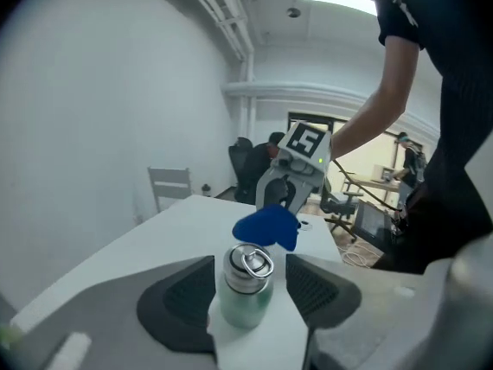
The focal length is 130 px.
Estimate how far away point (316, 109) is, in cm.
198.0
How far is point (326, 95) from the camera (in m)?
1.559
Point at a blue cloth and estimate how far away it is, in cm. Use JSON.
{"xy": [272, 225], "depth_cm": 18.6}
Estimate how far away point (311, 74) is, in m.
1.580
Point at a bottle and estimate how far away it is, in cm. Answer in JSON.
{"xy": [251, 283], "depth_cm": 12.2}
